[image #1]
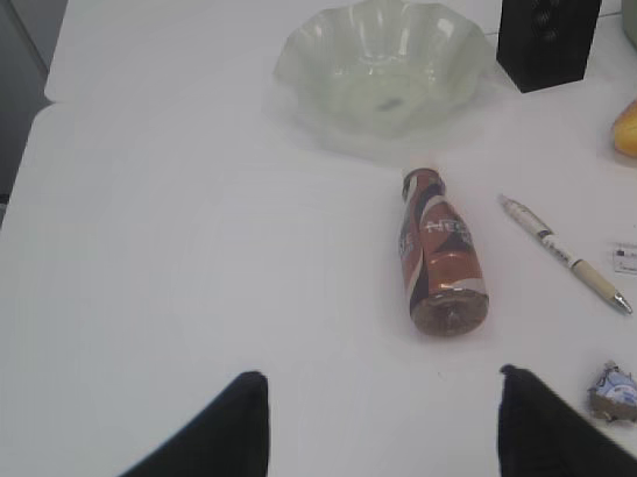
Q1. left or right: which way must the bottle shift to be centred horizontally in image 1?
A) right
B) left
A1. B

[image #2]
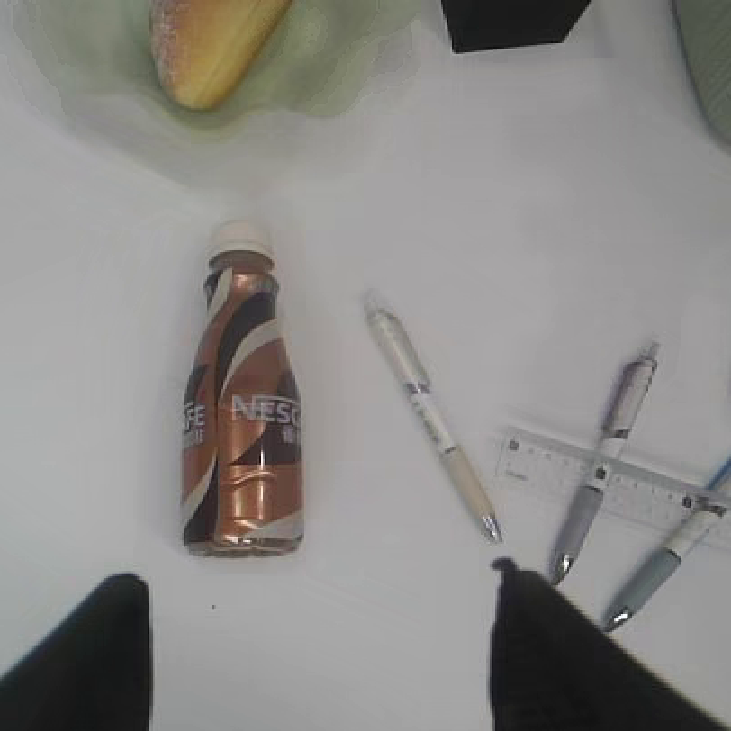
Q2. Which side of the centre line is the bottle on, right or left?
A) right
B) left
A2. B

